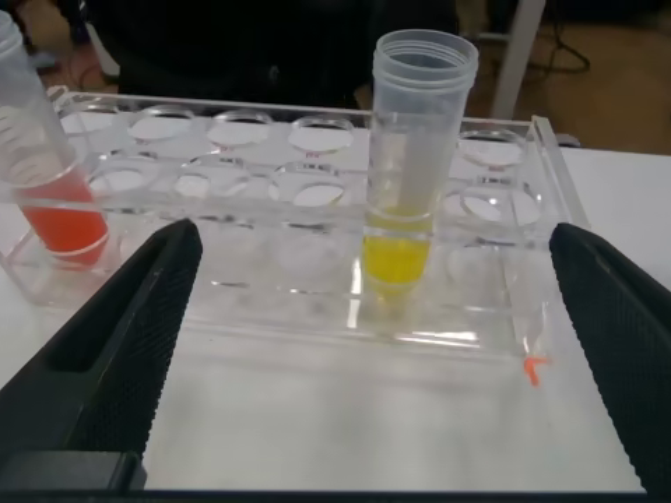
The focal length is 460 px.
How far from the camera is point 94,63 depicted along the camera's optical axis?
6.845 feet

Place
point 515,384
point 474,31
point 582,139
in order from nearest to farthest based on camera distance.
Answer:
1. point 515,384
2. point 582,139
3. point 474,31

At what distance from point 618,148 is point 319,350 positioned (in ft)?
5.751

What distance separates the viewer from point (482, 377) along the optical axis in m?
0.193

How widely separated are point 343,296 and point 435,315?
45 mm

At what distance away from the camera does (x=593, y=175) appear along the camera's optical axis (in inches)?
11.46

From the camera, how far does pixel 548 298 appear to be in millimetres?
221

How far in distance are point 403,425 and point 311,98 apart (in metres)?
0.721

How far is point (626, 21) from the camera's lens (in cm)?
242.1

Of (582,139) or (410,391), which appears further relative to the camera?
(582,139)

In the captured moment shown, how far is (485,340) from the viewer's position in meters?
0.205

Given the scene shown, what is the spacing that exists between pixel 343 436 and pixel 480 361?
0.226ft

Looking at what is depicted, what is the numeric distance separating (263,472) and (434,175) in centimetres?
12.4

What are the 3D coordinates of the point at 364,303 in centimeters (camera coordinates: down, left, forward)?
(2.5, -1.4, 22.0)

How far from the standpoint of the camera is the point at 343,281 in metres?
0.226

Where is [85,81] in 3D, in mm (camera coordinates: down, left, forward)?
(-727, 1068, 1954)

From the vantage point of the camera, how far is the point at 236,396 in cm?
18.9

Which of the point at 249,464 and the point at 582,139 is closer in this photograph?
the point at 249,464

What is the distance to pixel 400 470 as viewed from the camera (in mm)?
167

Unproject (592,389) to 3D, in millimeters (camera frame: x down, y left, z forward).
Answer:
(58, -108, 188)

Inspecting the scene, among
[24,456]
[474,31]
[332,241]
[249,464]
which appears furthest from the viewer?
[474,31]

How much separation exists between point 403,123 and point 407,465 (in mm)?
123

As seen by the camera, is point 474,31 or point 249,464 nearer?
point 249,464
